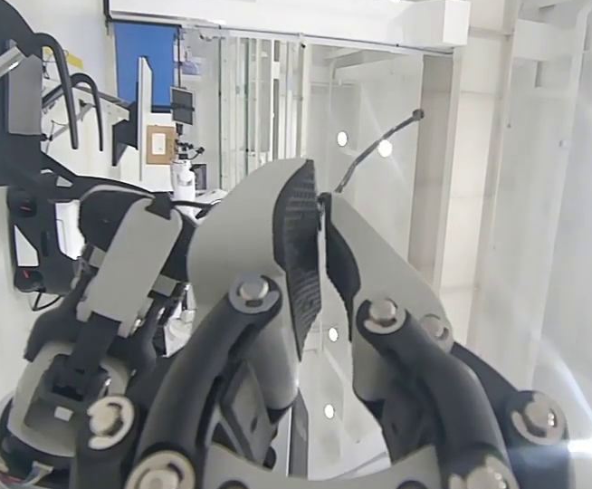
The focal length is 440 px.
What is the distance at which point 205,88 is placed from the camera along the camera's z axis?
19.317 feet

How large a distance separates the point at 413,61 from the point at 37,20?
12.227 ft

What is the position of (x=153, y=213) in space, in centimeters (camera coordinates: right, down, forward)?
(-5.4, -1.2, 16.7)

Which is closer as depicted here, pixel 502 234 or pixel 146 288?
pixel 146 288

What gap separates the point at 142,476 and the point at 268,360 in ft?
0.11

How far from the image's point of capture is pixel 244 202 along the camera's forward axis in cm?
10.9

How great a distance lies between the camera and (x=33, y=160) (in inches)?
45.06

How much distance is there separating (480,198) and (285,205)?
4.87m

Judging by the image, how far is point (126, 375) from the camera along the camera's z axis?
0.18 meters

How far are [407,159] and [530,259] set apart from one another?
1.77 metres

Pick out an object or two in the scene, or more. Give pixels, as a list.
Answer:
- zip tie (382, 144)

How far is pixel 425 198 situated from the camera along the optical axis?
197.71 inches

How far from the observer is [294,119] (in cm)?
612.4

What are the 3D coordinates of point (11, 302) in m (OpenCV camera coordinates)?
(-1.465, 0.295, 2.312)

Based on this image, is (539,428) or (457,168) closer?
(539,428)

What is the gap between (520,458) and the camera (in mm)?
68

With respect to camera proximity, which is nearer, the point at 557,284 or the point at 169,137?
the point at 169,137

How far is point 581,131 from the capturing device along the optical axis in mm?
3456
